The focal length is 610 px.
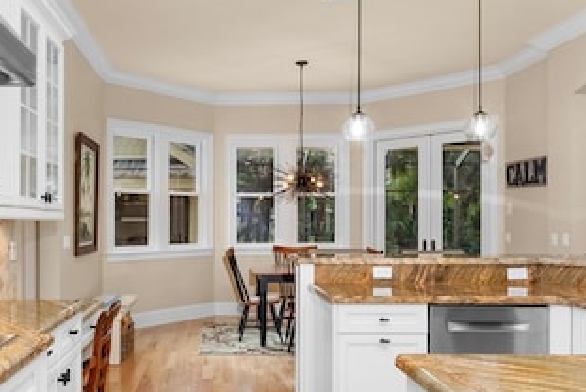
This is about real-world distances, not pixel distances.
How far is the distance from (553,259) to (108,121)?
4623mm

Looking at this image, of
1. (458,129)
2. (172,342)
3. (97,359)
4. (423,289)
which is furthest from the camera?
(458,129)

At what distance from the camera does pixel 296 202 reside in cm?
812

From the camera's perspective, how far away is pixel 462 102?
734 centimetres

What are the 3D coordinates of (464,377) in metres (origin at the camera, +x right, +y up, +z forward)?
(0.41, -0.45, 1.53)

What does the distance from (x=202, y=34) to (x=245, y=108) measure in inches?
104

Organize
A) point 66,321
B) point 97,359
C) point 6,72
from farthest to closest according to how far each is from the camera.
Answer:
point 97,359
point 66,321
point 6,72

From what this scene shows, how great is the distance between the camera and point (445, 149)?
24.7ft

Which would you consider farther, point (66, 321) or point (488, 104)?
point (488, 104)

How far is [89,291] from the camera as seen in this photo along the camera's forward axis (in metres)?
5.60

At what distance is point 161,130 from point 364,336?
4.76 m

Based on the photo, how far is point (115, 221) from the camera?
262 inches

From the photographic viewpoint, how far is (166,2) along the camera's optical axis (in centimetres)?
460

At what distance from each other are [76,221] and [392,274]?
2753mm

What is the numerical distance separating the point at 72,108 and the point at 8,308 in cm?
287

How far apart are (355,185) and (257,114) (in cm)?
159

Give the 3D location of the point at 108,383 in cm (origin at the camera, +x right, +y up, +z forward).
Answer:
(-143, -145, 444)

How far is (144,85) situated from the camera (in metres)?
6.99

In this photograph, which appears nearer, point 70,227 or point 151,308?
point 70,227

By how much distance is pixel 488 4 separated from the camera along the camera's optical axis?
505cm

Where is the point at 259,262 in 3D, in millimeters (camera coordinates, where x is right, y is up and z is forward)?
(-471, -891, 7973)

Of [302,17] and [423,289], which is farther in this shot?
[302,17]

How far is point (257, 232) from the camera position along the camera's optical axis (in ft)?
26.4
